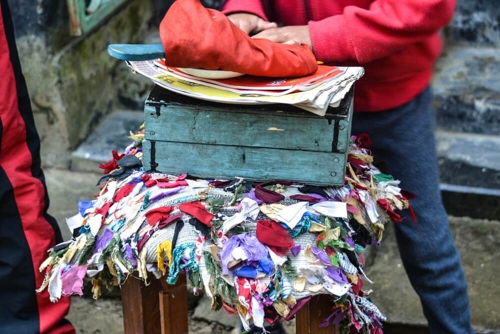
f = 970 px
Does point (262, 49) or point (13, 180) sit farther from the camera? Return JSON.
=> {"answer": "point (13, 180)"}
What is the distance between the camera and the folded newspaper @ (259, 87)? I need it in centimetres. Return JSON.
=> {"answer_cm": 148}
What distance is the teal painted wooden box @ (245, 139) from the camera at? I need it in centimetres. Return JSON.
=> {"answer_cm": 152}
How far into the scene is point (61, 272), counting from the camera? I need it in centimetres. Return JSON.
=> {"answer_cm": 153}
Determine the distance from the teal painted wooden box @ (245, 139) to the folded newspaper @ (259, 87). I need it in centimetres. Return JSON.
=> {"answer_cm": 9}
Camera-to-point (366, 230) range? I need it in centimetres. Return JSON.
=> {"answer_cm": 157}
